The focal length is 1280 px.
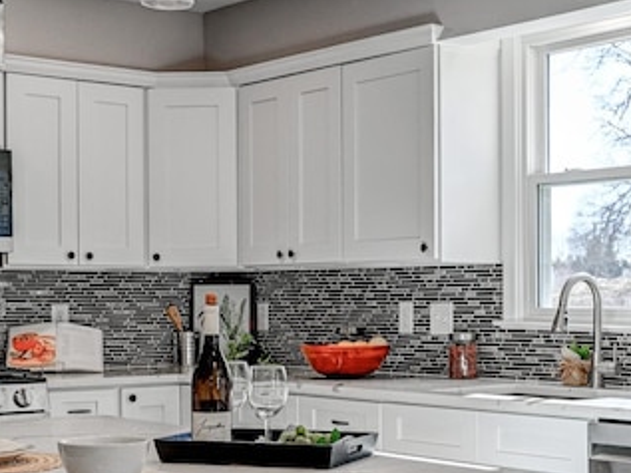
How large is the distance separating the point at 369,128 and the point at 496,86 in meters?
0.52

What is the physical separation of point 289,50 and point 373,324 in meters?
1.29

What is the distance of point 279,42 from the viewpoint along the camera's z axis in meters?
5.79

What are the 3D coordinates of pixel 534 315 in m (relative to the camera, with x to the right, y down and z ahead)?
(0.84, 0.30, 4.86)

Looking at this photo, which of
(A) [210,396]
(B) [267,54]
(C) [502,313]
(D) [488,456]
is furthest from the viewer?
(B) [267,54]

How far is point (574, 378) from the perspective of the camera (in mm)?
4417

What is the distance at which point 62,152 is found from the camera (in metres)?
5.53

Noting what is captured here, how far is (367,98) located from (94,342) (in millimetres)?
1670

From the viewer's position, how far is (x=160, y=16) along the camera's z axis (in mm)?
6125

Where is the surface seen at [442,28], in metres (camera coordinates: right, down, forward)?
(0.49, -0.79, 4.89)

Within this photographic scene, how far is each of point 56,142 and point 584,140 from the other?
224 centimetres

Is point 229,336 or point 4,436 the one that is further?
point 229,336

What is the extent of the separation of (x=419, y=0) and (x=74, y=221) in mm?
1756

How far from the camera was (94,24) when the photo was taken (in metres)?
5.88

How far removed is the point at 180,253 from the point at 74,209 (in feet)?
1.69

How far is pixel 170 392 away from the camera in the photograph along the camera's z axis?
5448 millimetres

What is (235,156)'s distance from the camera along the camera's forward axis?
580cm

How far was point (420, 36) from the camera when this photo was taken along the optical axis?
15.9 feet

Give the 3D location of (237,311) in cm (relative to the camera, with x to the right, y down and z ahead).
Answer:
(-37, 35, 605)

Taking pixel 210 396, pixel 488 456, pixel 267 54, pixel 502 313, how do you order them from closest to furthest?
pixel 210 396
pixel 488 456
pixel 502 313
pixel 267 54

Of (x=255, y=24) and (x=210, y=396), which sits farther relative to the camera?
(x=255, y=24)

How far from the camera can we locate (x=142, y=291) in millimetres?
6053
